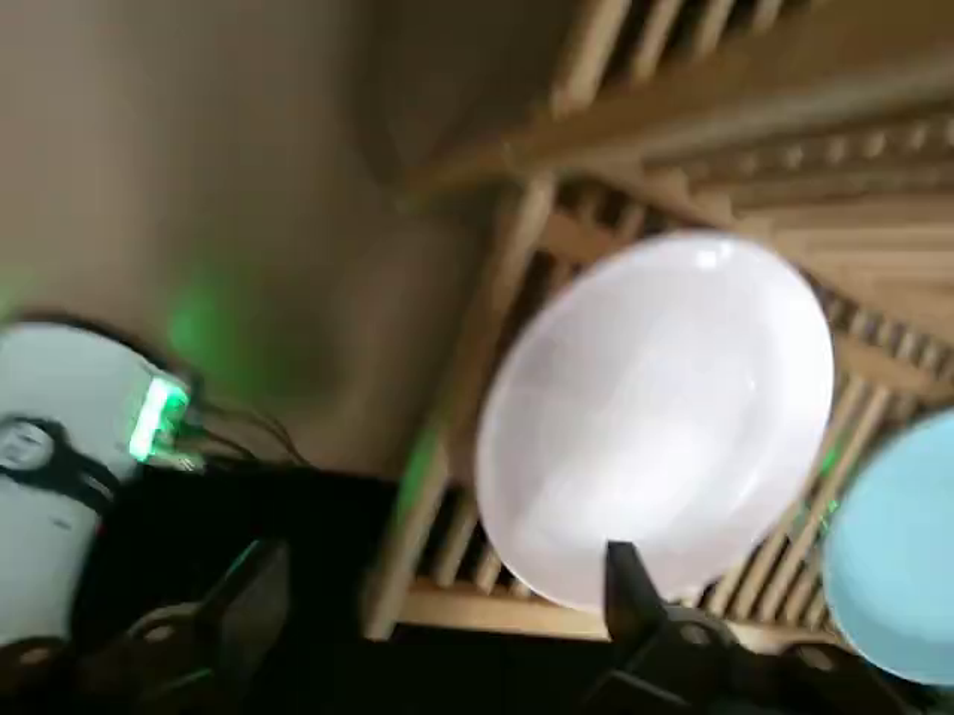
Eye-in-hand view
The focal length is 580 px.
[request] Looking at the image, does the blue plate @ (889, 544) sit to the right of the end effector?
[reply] Yes
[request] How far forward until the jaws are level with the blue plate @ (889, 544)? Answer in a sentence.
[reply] To be level with the blue plate @ (889, 544), the gripper must still advance 191 millimetres.
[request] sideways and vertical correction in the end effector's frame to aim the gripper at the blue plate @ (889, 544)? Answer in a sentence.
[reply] In the gripper's frame, pointing the fingers straight at the blue plate @ (889, 544) calls for a shift of 256 millimetres right and 83 millimetres down.
